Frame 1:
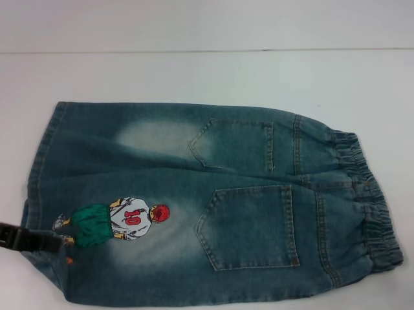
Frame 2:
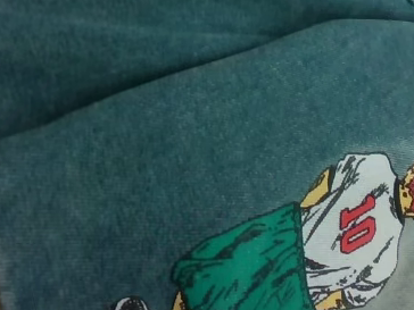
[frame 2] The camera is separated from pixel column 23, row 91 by 8 inches.
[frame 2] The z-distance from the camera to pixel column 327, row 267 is 10 inches.
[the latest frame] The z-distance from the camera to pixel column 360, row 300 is 10 inches.
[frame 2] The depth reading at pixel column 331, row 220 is 10 inches.
